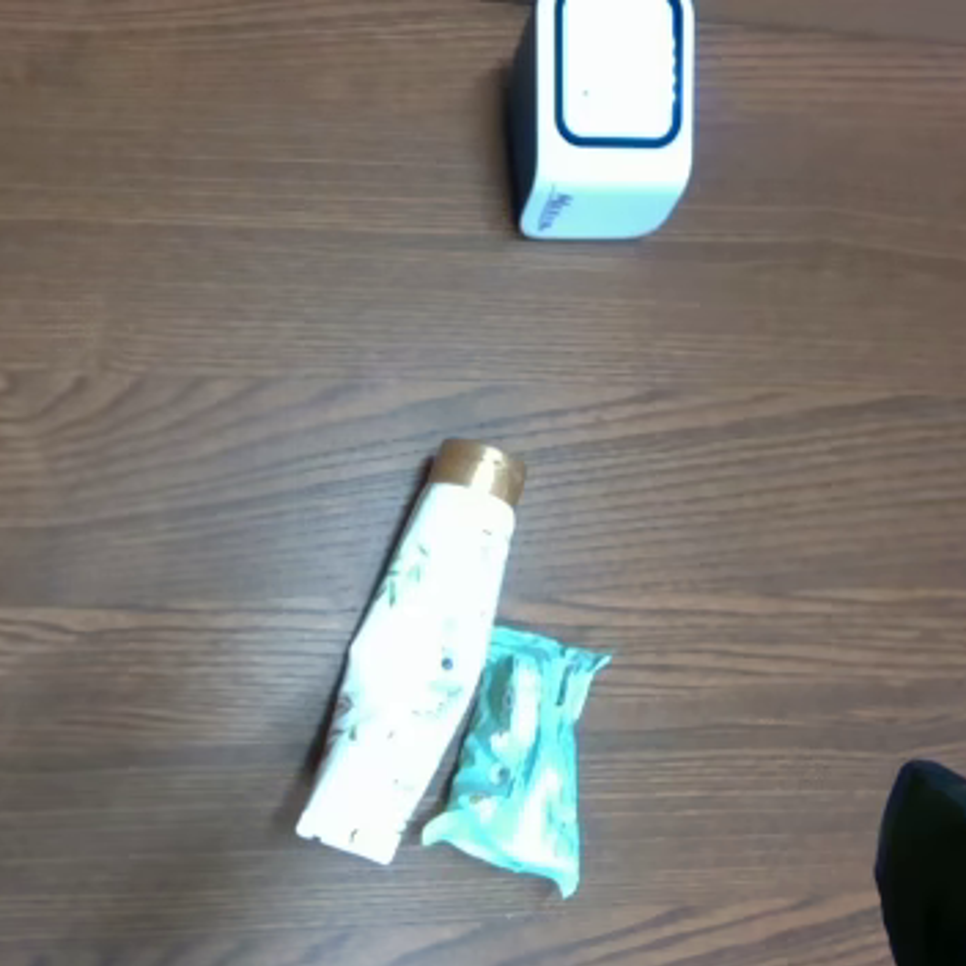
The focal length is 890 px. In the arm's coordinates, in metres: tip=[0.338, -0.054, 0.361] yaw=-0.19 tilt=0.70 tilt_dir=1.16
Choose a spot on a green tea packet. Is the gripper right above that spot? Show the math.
Green tea packet: pixel (506, 821)
Spot straight below the gripper: (265, 722)
Offset right in the image ≈ 0.115 m
Offset up in the image ≈ -0.045 m
Image right, in the arm's axes = (cos(yaw), sin(yaw)) = (cos(-0.19), sin(-0.19)) = (0.982, -0.189)
Image up, in the arm's axes = (-sin(yaw), cos(yaw)) = (0.189, 0.982)
Move = offset right × image right + offset up × image up = 0.115 × (0.982, -0.189) + (-0.045) × (0.189, 0.982) = (0.104, -0.066) m
New position = tip + move = (0.338, -0.054) + (0.104, -0.066) = (0.442, -0.120) m
Length of the move = √(0.104² + (-0.066)²) = 0.123 m
Lined up (within 0.02 m)? 0.123 ≥ 0.02, so no
